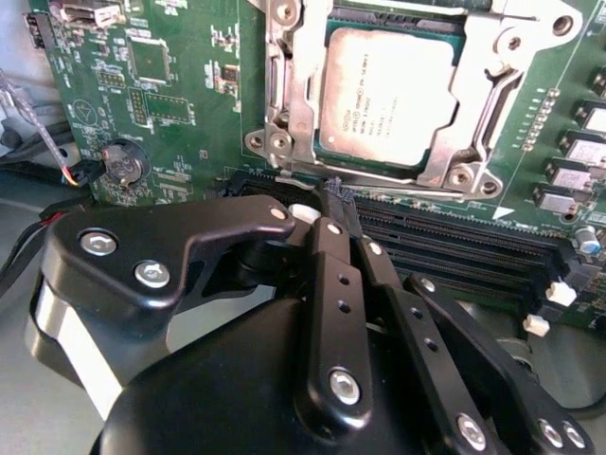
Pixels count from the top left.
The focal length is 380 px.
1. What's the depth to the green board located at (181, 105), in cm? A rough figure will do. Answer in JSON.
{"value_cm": 16}
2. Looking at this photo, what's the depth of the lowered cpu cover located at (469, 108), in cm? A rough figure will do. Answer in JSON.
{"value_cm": 12}
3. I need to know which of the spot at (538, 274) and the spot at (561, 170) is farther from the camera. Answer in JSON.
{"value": "spot at (538, 274)"}
